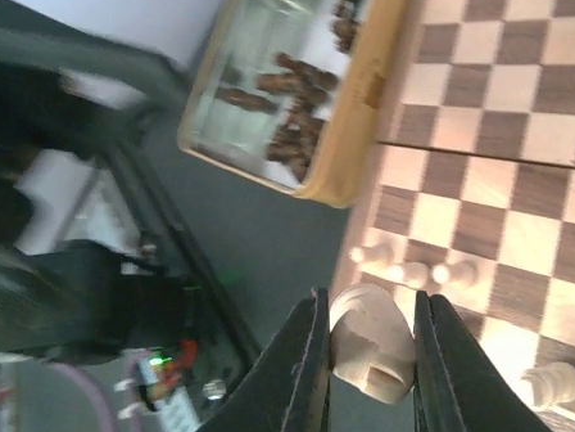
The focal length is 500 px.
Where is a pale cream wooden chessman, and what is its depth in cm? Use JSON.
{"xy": [548, 385], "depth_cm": 20.8}
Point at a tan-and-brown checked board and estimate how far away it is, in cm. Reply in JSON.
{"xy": [574, 145], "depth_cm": 27.0}
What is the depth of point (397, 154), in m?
0.342
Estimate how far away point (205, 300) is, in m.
0.447
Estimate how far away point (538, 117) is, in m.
0.287
